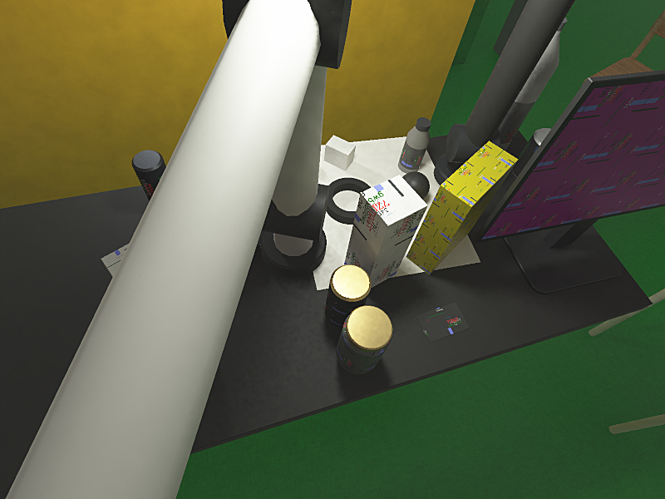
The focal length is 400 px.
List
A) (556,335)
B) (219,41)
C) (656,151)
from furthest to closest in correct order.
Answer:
1. (219,41)
2. (556,335)
3. (656,151)

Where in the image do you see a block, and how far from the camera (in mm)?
(339,152), 878 mm

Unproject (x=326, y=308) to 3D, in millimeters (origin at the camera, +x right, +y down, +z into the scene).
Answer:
(-11, 105, 700)

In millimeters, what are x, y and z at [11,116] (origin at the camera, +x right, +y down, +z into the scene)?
(-800, -330, 989)

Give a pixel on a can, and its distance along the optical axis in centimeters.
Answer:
(346,293), 61.5 centimeters

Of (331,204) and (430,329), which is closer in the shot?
(430,329)

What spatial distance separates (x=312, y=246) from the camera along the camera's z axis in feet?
2.481

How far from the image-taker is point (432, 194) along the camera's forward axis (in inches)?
35.42

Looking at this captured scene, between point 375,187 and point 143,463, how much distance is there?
48.8 cm

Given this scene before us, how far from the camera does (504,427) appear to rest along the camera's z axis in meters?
1.447

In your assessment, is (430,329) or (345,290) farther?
(430,329)

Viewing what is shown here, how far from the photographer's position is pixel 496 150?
67.0 centimetres

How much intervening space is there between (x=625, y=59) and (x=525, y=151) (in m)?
1.655

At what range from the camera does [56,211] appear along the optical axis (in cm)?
78.8

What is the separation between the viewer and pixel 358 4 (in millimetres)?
1021

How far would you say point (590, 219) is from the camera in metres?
0.735

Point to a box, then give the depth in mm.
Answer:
(460,205), 616 mm

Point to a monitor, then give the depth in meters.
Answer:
(585, 182), 0.607 meters

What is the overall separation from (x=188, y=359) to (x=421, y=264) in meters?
0.627

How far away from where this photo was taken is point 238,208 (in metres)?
0.247

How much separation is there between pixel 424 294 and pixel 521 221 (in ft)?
0.713
